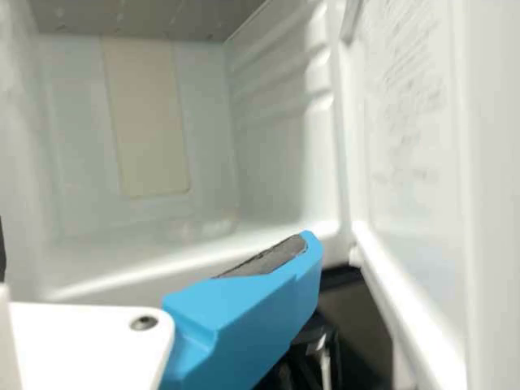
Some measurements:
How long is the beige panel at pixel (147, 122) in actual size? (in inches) 8.8
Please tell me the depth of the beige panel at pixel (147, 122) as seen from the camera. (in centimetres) 53.7
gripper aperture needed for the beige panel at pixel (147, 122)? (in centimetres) 9.9
